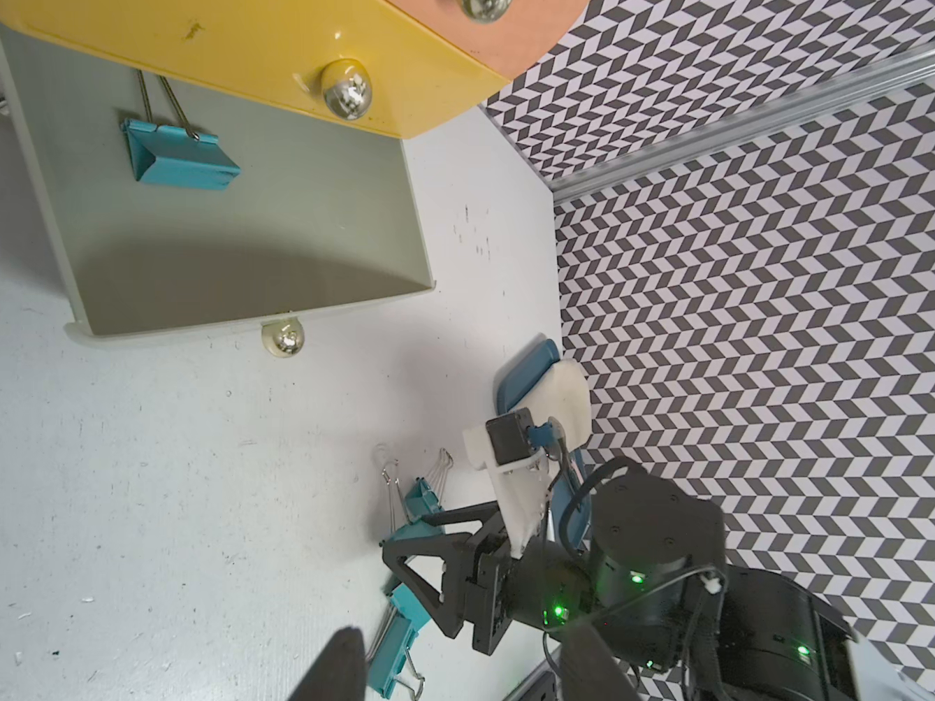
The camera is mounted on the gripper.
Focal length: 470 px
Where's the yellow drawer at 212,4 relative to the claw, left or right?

left

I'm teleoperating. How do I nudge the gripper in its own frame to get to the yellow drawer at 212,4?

left by 7.7 cm, then up by 12.0 cm, then forward by 13.2 cm

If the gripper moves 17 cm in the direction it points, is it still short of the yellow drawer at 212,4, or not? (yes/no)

no

